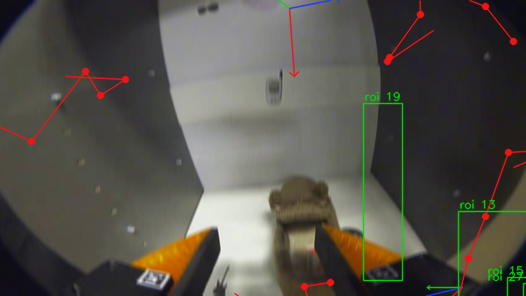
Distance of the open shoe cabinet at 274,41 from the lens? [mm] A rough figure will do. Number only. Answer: 251
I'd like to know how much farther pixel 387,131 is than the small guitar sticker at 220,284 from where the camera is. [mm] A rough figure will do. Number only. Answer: 91
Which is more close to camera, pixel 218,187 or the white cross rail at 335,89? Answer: white cross rail at 335,89
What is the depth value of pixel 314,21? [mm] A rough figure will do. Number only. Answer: 233
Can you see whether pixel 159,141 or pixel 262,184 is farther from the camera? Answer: pixel 262,184
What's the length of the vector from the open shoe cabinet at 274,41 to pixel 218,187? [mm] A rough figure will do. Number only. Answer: 316
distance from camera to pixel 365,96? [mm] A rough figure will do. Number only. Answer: 284
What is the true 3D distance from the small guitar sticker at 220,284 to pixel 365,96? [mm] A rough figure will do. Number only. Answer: 375
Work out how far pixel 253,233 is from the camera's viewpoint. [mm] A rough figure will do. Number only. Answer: 270
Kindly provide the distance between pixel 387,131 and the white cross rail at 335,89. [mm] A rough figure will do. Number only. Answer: 114
